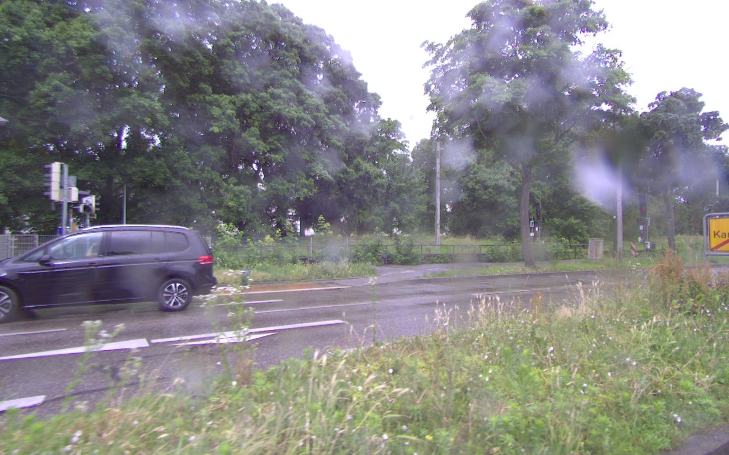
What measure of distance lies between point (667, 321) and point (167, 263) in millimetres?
8101

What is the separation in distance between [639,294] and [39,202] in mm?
26034

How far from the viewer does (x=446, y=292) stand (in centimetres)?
1092

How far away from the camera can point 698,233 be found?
7982 millimetres

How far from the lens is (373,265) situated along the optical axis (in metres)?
16.2

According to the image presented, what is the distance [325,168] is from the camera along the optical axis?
30.8 meters

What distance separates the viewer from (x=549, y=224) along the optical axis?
4289cm

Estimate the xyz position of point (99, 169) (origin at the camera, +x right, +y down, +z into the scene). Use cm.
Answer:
(-1388, -289, 2174)

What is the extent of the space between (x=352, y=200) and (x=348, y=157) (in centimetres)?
421

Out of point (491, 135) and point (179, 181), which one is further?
point (179, 181)

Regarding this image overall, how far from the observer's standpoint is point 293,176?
3516cm

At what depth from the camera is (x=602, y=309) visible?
19.8ft

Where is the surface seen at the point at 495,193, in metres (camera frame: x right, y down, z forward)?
(11.75, -2.89, 38.42)

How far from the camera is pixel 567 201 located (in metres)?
42.4

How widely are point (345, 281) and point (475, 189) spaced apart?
27698mm

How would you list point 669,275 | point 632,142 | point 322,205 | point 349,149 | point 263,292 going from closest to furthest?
1. point 669,275
2. point 263,292
3. point 632,142
4. point 322,205
5. point 349,149

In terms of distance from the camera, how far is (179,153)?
22828 mm

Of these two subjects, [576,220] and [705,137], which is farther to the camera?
[576,220]

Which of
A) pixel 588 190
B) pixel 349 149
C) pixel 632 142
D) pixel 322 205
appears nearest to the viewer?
pixel 632 142

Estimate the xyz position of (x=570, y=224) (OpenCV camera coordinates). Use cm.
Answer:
(1990, -30, 4159)

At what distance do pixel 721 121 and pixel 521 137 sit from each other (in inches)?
635

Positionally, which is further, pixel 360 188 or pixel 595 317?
pixel 360 188

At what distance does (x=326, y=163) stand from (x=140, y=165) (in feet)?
41.2
